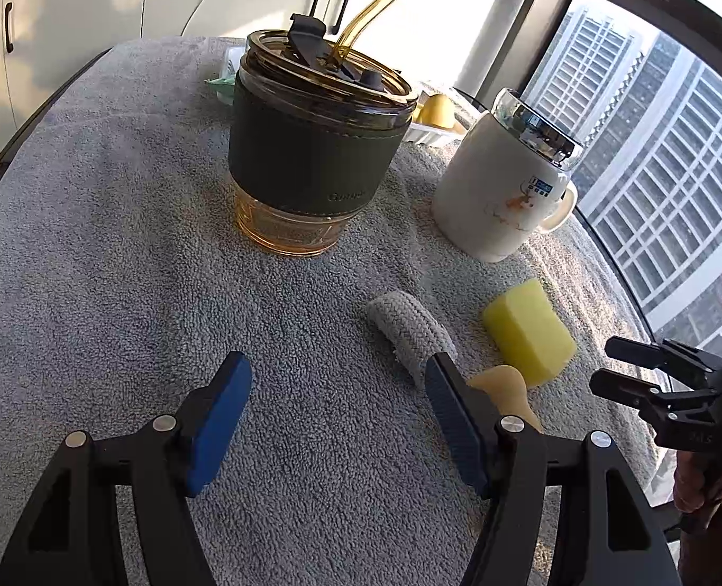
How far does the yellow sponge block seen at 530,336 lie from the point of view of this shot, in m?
0.185 m.
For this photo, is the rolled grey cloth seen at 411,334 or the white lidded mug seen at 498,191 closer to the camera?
The rolled grey cloth.
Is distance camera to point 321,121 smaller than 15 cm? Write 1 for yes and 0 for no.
1
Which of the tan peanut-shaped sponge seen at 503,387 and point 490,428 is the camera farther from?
The tan peanut-shaped sponge seen at 503,387.
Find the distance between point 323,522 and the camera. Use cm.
11.5 cm.
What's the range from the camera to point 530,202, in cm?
19.9 cm.
